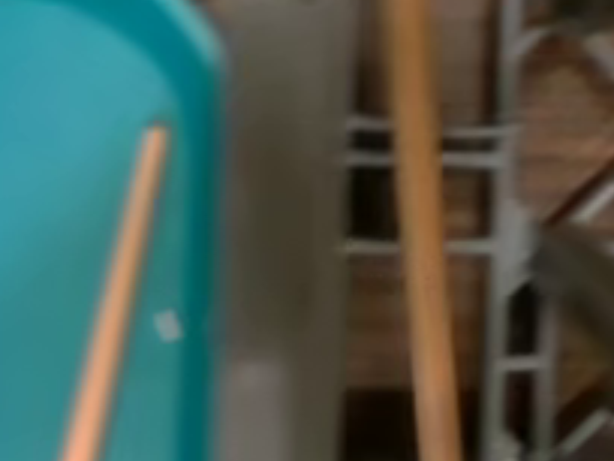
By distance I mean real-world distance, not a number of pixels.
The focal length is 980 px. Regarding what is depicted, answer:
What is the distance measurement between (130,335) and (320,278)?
44 mm

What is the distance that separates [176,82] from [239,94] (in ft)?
0.046

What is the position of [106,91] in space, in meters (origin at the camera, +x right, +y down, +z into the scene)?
(-0.041, -0.030, 0.222)

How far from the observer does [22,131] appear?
22.4cm

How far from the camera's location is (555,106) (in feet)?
0.704

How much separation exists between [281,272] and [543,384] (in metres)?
0.064

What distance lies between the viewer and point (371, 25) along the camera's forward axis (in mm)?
208

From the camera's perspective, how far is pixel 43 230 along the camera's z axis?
228 mm

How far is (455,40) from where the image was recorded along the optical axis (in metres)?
0.214

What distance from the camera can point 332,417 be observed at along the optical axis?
0.226 meters

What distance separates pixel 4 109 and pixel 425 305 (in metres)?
0.098

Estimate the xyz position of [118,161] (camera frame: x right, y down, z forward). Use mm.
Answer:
(-39, -15, 224)

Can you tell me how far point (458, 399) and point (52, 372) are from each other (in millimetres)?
89

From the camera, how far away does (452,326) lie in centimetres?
22.0

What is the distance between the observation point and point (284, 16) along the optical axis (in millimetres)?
212

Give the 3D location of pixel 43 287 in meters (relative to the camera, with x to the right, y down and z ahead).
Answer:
(-0.055, 0.012, 0.230)

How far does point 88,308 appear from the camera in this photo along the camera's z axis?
0.755 feet

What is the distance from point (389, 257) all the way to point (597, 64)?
2.50 inches
